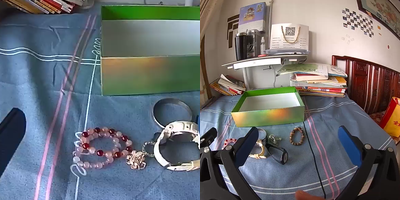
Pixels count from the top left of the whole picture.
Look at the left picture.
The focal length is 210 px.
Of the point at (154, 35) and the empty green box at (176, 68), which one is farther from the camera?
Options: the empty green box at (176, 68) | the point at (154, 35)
the point at (154, 35)
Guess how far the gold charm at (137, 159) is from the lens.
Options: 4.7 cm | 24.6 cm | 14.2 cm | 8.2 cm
24.6 cm
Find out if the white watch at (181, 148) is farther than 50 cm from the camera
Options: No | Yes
No
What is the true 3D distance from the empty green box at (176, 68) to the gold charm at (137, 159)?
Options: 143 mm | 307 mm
143 mm
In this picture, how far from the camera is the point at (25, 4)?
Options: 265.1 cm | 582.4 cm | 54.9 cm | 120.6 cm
54.9 cm
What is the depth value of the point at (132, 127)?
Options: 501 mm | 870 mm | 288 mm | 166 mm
288 mm
